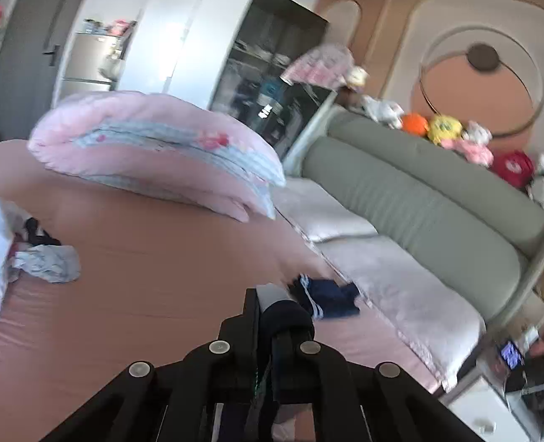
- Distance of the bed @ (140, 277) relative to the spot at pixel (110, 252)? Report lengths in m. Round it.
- About 0.11 m.
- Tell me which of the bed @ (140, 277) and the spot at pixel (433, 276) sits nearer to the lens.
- The bed @ (140, 277), it seems.
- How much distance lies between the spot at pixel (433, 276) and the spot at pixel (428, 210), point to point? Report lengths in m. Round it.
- Around 0.29 m.
